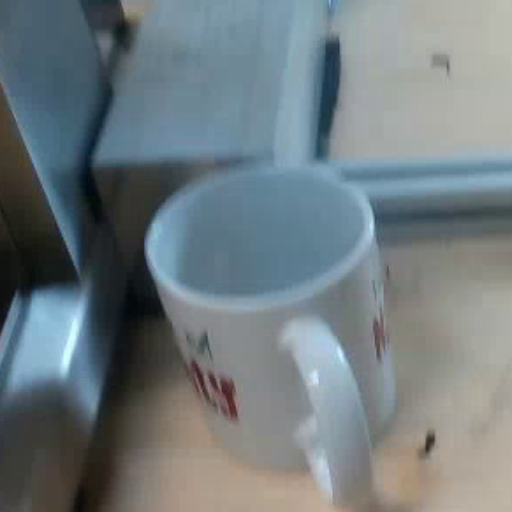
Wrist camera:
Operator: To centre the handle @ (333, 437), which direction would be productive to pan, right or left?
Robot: right
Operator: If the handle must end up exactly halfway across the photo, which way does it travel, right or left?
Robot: left
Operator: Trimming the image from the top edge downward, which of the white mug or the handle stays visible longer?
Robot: the handle
